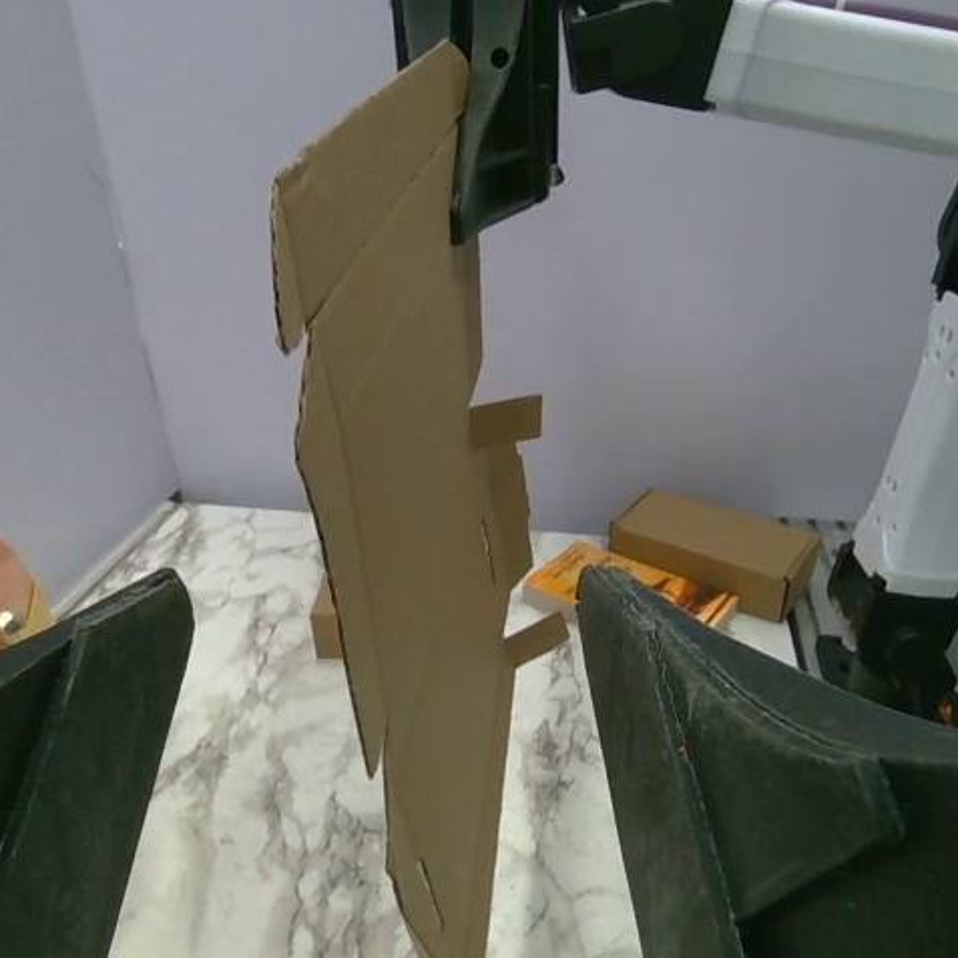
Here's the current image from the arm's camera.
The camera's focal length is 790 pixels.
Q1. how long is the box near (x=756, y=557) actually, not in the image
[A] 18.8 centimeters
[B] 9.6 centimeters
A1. [A] 18.8 centimeters

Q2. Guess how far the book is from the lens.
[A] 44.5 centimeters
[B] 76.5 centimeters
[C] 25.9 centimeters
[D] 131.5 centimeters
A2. [B] 76.5 centimeters

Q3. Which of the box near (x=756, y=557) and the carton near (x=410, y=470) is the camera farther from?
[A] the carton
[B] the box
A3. [B] the box

